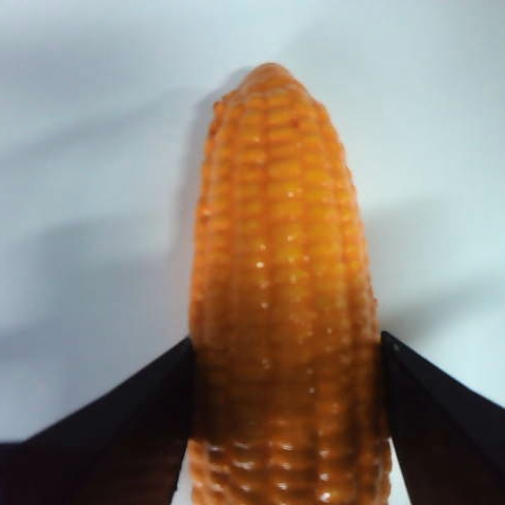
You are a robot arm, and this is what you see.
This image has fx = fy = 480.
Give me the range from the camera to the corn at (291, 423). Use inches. about 4.0 inches
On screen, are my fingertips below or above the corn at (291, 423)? above
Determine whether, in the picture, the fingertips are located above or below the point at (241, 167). below
